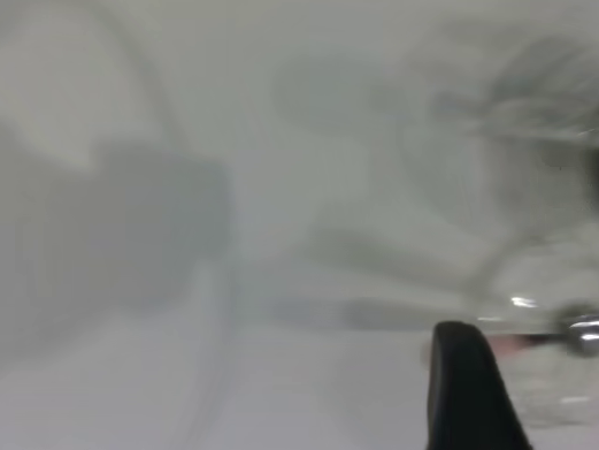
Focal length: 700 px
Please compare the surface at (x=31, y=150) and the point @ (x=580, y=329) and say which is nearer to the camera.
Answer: The surface at (x=31, y=150)
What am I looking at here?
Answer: It's a blurry close-up of a pale surface with soft grey shadows, some transparent, shiny shapes on the right, and a dark finger-like tip at the bottom.
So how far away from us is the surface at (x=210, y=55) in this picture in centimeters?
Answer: 25.7 centimetres
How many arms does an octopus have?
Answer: An octopus has eight arms.
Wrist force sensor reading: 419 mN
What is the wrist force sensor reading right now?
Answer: The wrist force sensor reads 419 mN.
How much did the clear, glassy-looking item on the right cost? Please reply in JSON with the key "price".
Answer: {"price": "can't tell from the photo"}
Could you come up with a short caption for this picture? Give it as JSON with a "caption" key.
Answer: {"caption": "A blurry close-up of a pale surface with soft shadows and clear, shiny shapes"}
